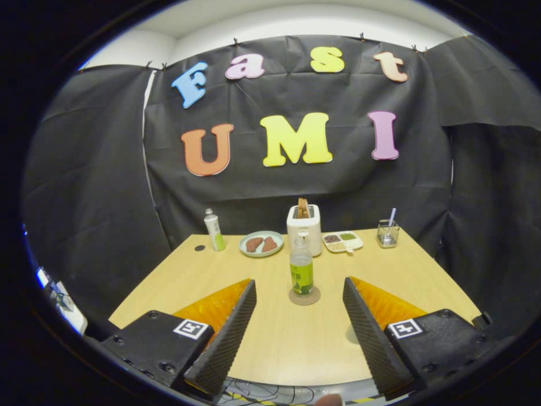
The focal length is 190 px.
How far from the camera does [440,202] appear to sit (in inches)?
28.43

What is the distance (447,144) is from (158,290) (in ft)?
5.118

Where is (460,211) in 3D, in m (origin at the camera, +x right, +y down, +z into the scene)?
(0.983, 0.042, 0.598)

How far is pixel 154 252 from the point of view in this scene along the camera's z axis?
98.1cm

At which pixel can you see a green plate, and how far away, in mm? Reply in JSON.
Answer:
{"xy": [260, 244], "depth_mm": 783}

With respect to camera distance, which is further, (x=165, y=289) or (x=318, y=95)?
(x=318, y=95)

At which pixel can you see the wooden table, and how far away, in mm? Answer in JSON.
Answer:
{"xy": [279, 343], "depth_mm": 294}

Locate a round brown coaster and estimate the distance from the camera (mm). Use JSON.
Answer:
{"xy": [315, 298], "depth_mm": 438}

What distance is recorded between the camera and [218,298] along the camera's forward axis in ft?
0.368

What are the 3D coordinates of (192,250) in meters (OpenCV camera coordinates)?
(-0.379, 0.251, 0.814)

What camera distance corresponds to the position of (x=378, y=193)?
2.773 feet

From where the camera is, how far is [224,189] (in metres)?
0.976

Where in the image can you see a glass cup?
(387,234)

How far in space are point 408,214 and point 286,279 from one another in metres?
0.775

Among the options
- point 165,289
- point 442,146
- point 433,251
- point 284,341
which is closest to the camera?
point 284,341

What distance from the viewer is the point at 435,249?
79.2 cm

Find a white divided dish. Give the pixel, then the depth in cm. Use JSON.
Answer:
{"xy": [342, 241], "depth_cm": 69.9}

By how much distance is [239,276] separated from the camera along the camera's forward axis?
58.8 cm

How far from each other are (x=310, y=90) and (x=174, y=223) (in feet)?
3.806

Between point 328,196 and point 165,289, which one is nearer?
point 165,289

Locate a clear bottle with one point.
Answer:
(301, 272)

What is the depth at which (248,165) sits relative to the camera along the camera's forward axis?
931 millimetres

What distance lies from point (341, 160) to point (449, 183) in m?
0.674
